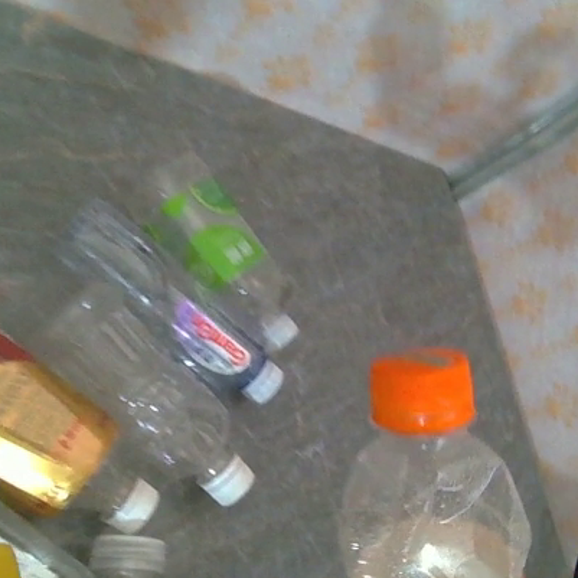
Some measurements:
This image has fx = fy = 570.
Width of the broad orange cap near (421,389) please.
0.029 meters or so.

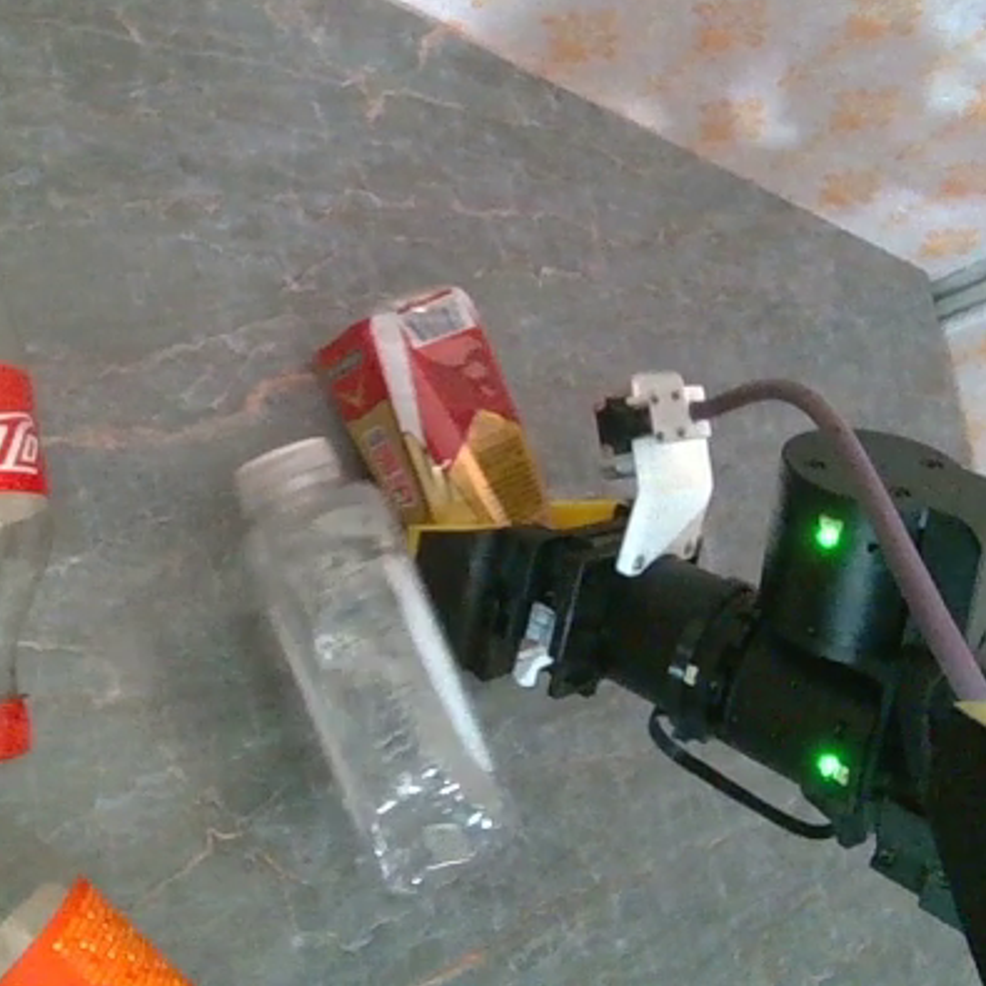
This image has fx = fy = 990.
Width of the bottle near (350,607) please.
0.054 meters or so.

